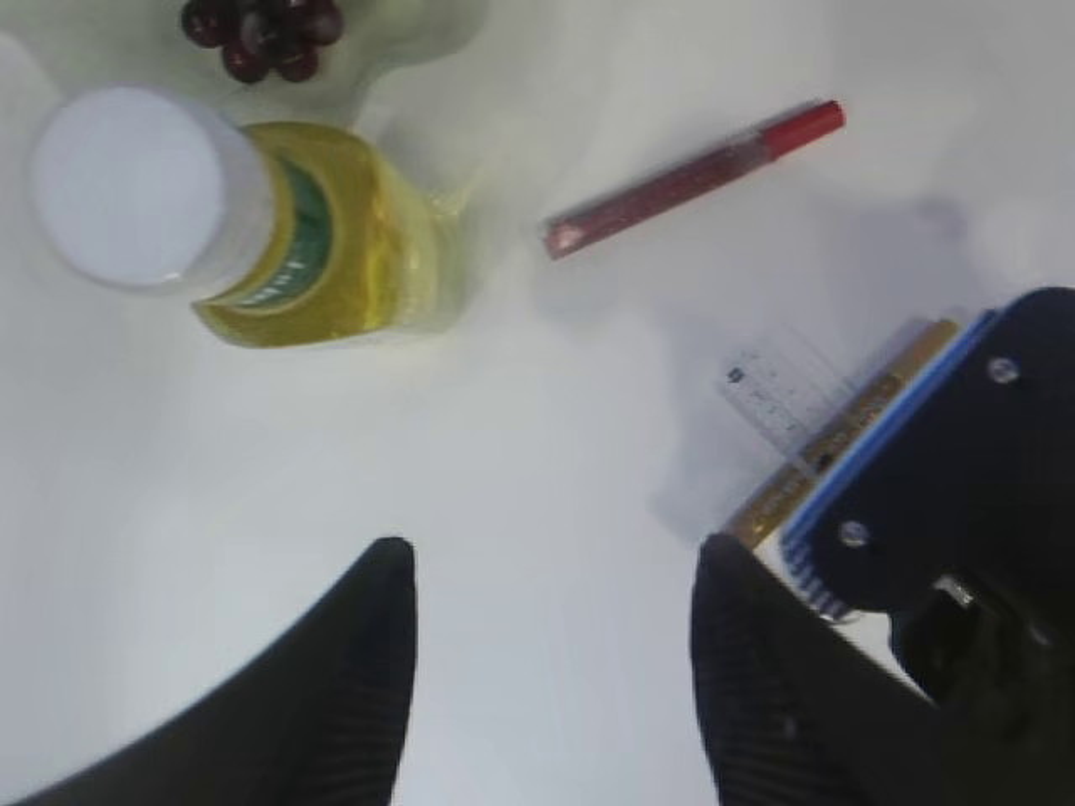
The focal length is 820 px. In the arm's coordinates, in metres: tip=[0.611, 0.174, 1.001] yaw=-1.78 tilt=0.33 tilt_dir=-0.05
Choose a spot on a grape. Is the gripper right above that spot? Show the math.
Grape: at (244, 66)
Where the gripper would land: (575, 428)
Offset right in the picture ≈ -0.132 m
Offset up in the picture ≈ 0.144 m
Picture right, in the arm's axes = (cos(yaw), sin(yaw)) = (cos(-1.78), sin(-1.78)) = (-0.208, -0.978)
Picture up, in the arm's axes = (-sin(yaw), cos(yaw)) = (0.978, -0.208)
Move = offset right × picture right + offset up × picture up = -0.132 × (-0.208, -0.978) + 0.144 × (0.978, -0.208) = (0.168, 0.099) m
Goal = tip + move = (0.611, 0.174) + (0.168, 0.099) = (0.779, 0.273) m
Distance to move = √(0.168² + 0.099²) = 0.195 m
Lined up (within 0.02 m)? 0.195 ≥ 0.02, so no
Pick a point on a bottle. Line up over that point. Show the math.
Bottle: at (281, 227)
Where the gripper would land: (575, 428)
Offset right in the picture ≈ -0.060 m
Offset up in the picture ≈ 0.060 m
Picture right, in the arm's axes = (cos(yaw), sin(yaw)) = (cos(-1.78), sin(-1.78)) = (-0.208, -0.978)
Picture up, in the arm's axes = (-sin(yaw), cos(yaw)) = (0.978, -0.208)
Move = offset right × picture right + offset up × picture up = -0.060 × (-0.208, -0.978) + 0.060 × (0.978, -0.208) = (0.071, 0.046) m
Goal = tip + move = (0.611, 0.174) + (0.071, 0.046) = (0.682, 0.220) m
Distance to move = √(0.071² + 0.046²) = 0.085 m
Lined up to begin with (within 0.02 m)? 0.085 ≥ 0.02, so no
